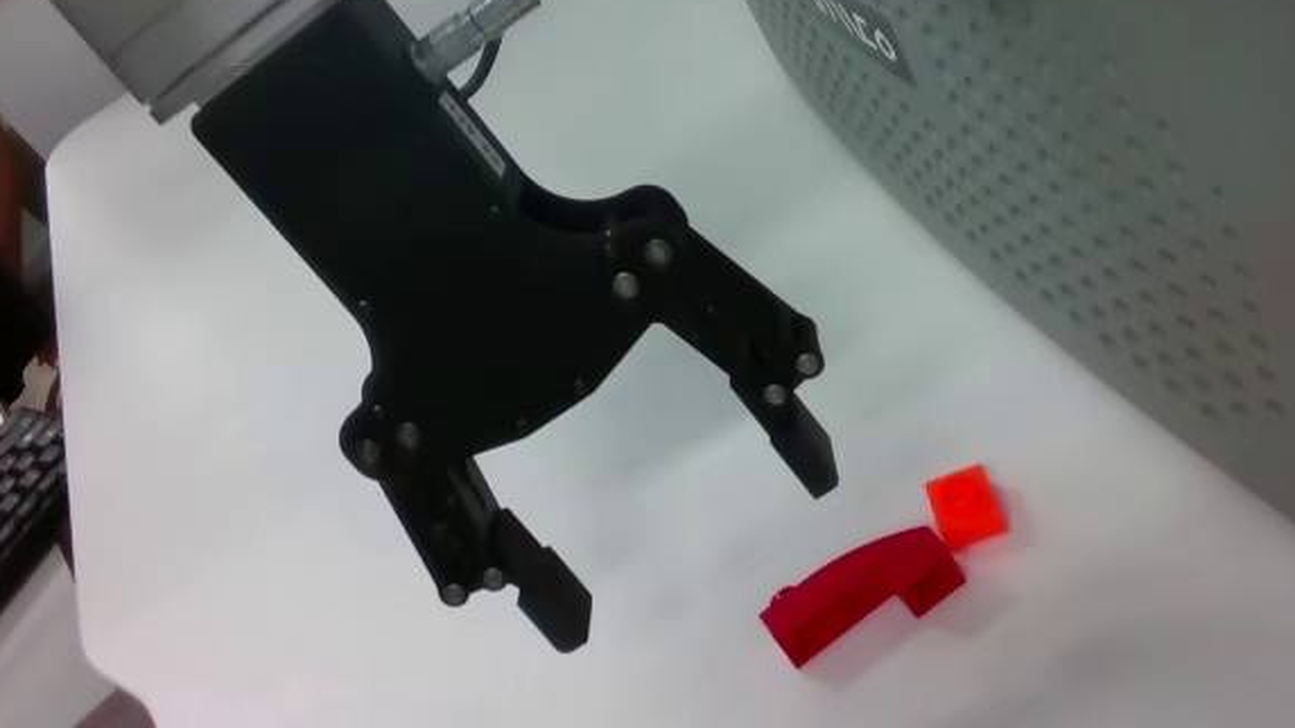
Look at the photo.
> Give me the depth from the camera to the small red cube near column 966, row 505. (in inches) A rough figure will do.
Maybe 13 inches.
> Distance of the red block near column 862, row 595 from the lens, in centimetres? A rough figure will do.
About 34 centimetres.
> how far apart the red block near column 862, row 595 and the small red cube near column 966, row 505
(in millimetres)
Roughly 34 millimetres.
